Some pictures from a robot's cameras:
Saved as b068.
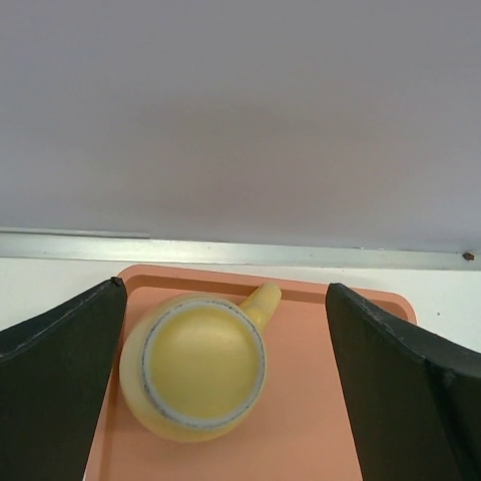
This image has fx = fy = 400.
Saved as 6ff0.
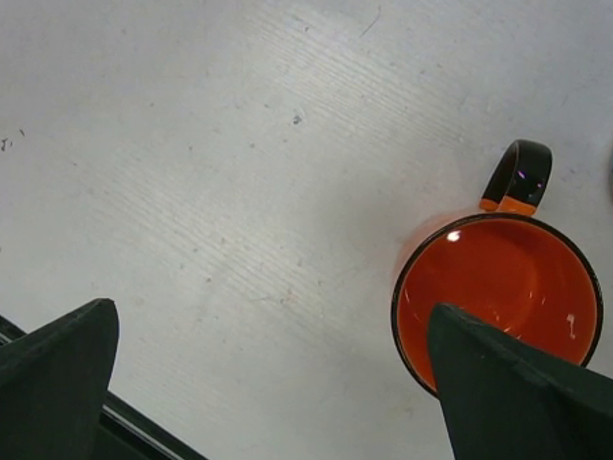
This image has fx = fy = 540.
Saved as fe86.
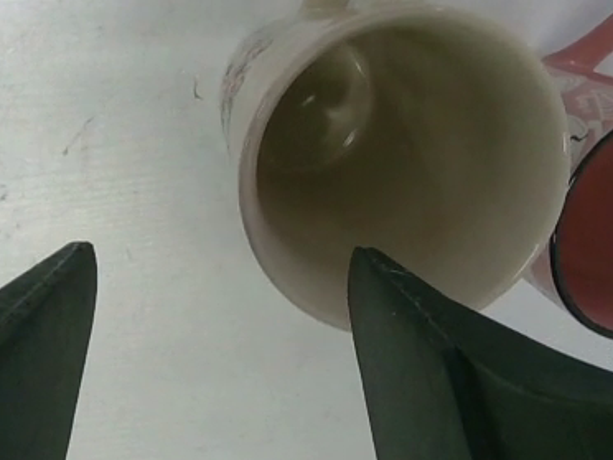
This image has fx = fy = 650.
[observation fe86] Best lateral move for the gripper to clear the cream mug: left.
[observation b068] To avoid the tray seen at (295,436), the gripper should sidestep left.
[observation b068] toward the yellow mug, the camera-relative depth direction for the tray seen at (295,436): closer
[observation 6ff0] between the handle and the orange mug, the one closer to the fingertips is the handle.
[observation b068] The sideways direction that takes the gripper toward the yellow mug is left.
